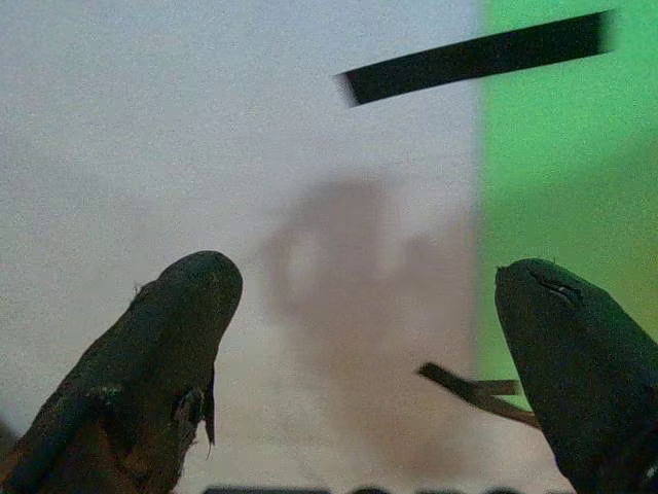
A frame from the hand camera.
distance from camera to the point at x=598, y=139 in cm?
21 cm
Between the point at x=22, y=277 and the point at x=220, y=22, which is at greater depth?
the point at x=22, y=277
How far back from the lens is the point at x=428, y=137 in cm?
22 cm
